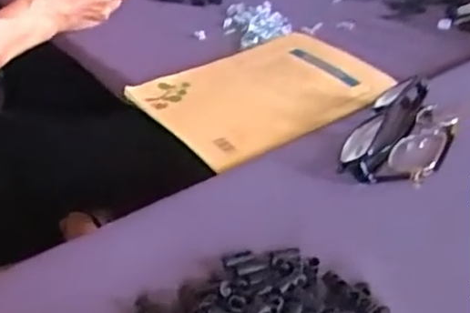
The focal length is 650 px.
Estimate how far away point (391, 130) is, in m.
0.475
